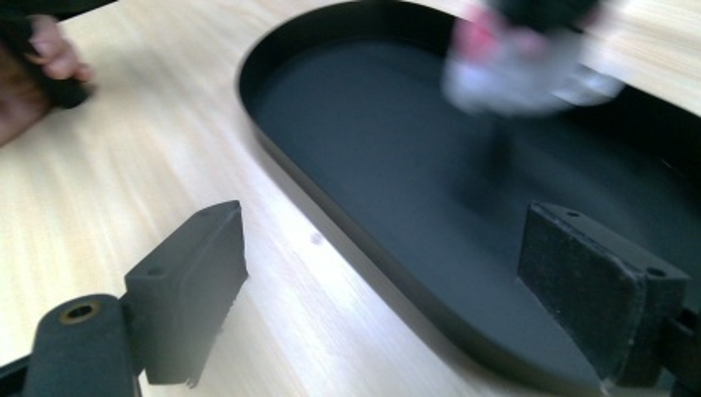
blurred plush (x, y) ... (519, 68)
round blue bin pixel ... not in the image
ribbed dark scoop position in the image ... ribbed dark scoop not visible
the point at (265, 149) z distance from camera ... 22.4 cm
